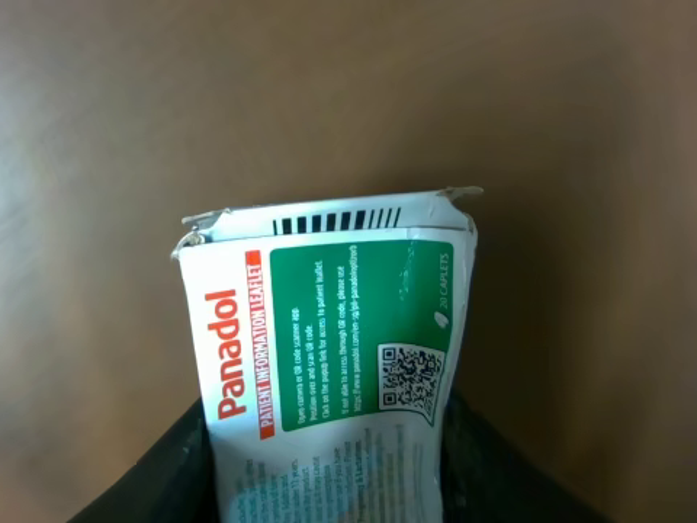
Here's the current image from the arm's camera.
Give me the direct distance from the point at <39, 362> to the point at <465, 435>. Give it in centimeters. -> 8.7
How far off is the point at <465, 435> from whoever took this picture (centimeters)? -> 7.7
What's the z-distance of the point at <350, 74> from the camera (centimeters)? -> 11.2
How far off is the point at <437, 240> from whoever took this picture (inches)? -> 3.2
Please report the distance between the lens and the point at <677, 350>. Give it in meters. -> 0.157
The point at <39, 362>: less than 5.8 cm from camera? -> no
